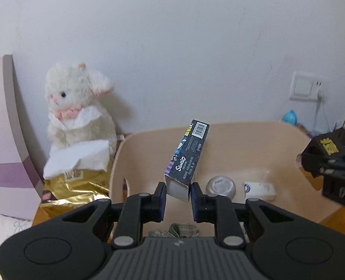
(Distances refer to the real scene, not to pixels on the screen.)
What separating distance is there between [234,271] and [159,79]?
43.2 centimetres

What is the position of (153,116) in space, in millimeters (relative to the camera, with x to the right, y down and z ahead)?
(-49, -61, 485)

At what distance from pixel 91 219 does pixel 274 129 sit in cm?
32.7

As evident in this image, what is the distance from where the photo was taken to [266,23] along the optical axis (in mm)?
359

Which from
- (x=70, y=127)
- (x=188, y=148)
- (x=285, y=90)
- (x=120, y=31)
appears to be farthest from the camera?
(x=285, y=90)

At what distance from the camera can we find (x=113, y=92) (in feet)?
1.431

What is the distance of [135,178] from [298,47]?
1.767 feet

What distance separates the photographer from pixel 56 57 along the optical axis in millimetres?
361

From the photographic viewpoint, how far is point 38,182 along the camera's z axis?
0.459 meters

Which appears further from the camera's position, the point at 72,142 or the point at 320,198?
the point at 72,142

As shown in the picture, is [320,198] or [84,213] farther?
[320,198]

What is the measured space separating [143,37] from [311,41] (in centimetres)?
47.9

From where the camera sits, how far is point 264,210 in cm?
8.3

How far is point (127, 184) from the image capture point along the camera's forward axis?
0.851ft

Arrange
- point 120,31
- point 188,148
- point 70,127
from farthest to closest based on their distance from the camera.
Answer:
1. point 120,31
2. point 70,127
3. point 188,148

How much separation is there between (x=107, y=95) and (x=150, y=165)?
0.233 metres

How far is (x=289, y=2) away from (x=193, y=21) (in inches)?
11.17

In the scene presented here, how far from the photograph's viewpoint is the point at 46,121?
1.475 feet

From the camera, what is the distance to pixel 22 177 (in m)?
0.411

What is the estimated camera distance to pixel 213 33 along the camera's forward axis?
0.375 metres

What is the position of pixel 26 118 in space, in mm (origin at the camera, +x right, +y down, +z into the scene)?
(-441, -64, 432)

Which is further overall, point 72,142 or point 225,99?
point 225,99

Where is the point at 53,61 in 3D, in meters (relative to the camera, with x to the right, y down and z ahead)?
(-0.295, -0.194, 0.364)
